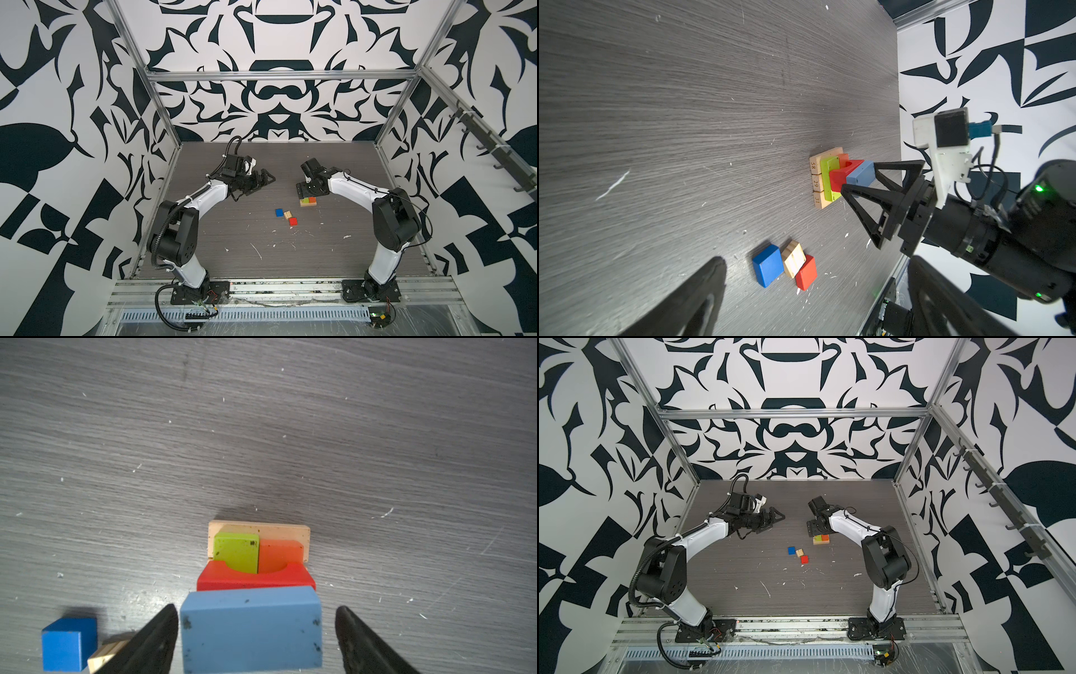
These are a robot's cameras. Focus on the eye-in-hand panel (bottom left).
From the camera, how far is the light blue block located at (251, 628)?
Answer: 7.9 cm
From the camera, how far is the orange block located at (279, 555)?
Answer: 12.4 cm
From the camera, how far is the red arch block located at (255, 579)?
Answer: 10.0 cm
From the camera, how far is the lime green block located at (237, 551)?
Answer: 12.3 cm
